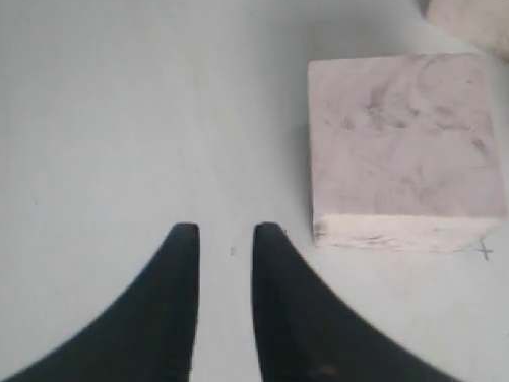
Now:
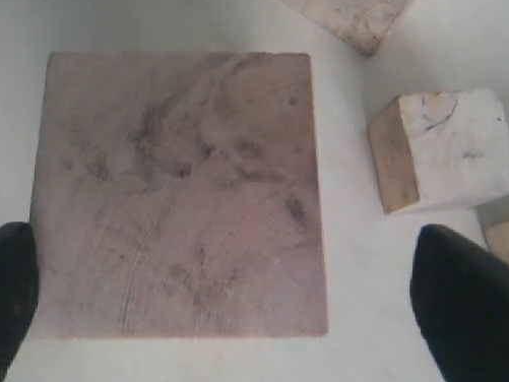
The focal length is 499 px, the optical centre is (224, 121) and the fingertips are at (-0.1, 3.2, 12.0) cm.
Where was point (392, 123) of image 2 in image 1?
out of view
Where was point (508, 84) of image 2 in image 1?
out of view
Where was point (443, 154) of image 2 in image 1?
out of view
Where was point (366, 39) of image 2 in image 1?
[508, 49]
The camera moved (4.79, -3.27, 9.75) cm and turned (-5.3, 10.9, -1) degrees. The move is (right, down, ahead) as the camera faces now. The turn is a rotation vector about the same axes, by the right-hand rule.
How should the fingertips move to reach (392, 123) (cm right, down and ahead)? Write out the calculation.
In image 1: out of view, so can't triangulate
Estimated depth ~ 19.7 cm
Right of the camera = (x - centre x) * depth / focal length = (392 - 224) * 19.7 / 499 = 6.6 cm
Down from the camera = (y - centre y) * depth / focal length = (123 - 121) * 19.7 / 499 = 0.1 cm
Offset = (right, down, depth) - fingertips = (6.6, 0.1, 19.7) - (-0.1, 3.2, 12.0) = (6.7, -3.1, 7.7) cm
Would the fingertips close on that exact spot? no
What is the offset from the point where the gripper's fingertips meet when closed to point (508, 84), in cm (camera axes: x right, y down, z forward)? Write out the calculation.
In image 1: out of view, so can't triangulate
Estimated depth ~ 23.4 cm
Right of the camera = (x - centre x) * depth / focal length = (508 - 224) * 23.4 / 499 = 13.3 cm
Down from the camera = (y - centre y) * depth / focal length = (84 - 121) * 23.4 / 499 = -1.7 cm
Offset = (right, down, depth) - fingertips = (13.3, -1.7, 23.4) - (-0.1, 3.2, 12.0) = (13.4, -4.9, 11.4) cm
Would the fingertips close on that exact spot? no
